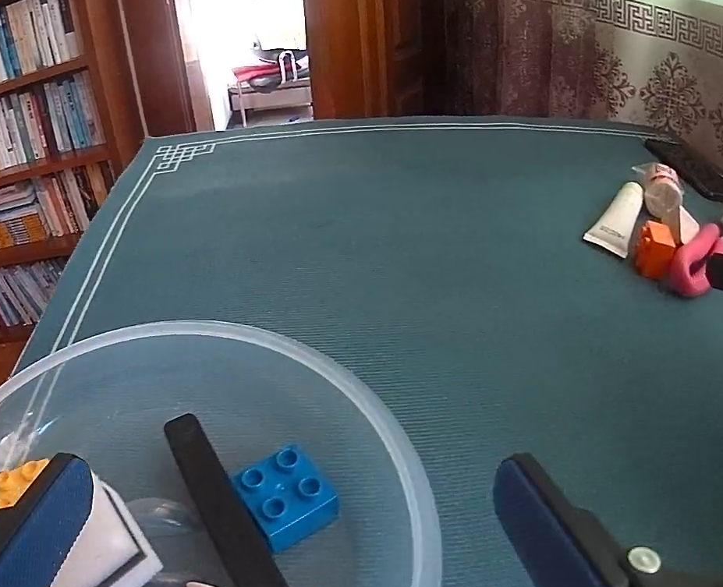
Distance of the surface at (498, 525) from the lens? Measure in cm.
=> 17.8
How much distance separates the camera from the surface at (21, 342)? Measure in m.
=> 1.301
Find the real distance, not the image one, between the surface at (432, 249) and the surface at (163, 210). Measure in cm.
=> 23.9
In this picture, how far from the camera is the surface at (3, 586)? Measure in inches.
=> 2.1
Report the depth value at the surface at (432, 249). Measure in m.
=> 0.341
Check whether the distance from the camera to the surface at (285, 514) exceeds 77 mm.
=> yes
